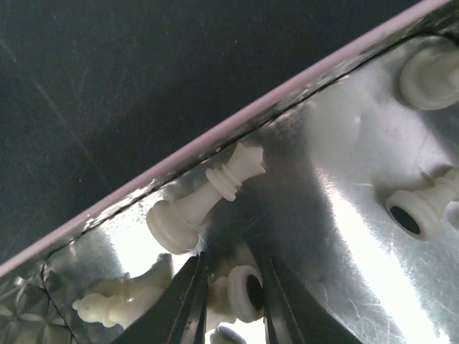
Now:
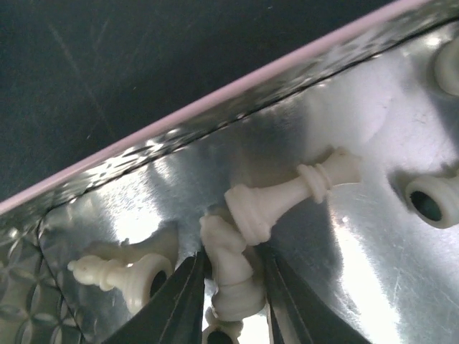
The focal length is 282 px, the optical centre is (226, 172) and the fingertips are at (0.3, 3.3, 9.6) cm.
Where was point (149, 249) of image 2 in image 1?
[148, 281]
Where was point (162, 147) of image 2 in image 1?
[149, 187]
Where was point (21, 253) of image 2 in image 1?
[28, 298]
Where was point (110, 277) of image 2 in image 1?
[111, 314]
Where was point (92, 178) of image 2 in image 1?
[88, 221]
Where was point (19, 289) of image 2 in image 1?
[29, 332]
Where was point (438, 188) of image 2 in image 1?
[413, 203]
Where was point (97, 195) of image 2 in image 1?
[93, 235]
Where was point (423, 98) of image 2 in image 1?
[393, 112]
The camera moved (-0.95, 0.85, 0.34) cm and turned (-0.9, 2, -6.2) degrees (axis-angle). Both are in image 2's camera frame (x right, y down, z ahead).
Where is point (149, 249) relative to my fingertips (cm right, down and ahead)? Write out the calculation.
Match in image 1: (148, 281)
Lens distortion: small
Corrected for the turn = (148, 281) rotated by (0.9, -2, 6.2) degrees = (127, 268)
Shift in x = 127 - 149 = -22 px
Pixels from centre = 127 - 226 = -99 px
Depth = (focal length * move right - pixels from centre * move ahead) / shift = (282 * (-0.95) - (-99) * 0.34) / (-22) = (-267.9 - (-33.66)) / (-22) = -234.24 / (-22) = 10.6 cm
Right of the camera = (x - centre x) * depth / focal length = (149 - 226) * 10.6 / 282 = -2.9 cm
Down from the camera = (y - centre y) * depth / focal length = (249 - 172) * 10.6 / 282 = 2.9 cm
From the fingertips = (right, down, depth) - fingertips = (-2.9, 2.9, 10.6) - (0.3, 3.3, 9.6) = (-3.2, -0.4, 1.0) cm
Between the fingers? maybe
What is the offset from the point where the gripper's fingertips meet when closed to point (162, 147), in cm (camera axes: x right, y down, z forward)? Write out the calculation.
Match in image 1: (149, 187)
Lens distortion: small
Corrected for the turn = (149, 187) rotated by (0.9, -2, 6.2) degrees = (137, 174)
Shift in y = 174 - 147 = 27 px
Pixels from centre = 174 - 172 = 2 px
Depth = (focal length * move down - pixels from centre * move ahead) / shift = (282 * 0.85 - 2 * 0.34) / 27 = (239.7 - 0.68) / 27 = 239.02 / 27 = 8.9 cm
Right of the camera = (x - centre x) * depth / focal length = (162 - 226) * 8.9 / 282 = -2.0 cm
Down from the camera = (y - centre y) * depth / focal length = (147 - 172) * 8.9 / 282 = -0.8 cm
From the fingertips = (right, down, depth) - fingertips = (-2.0, -0.8, 8.9) - (0.3, 3.3, 9.6) = (-2.3, -4.1, -0.7) cm
Between the fingers? no
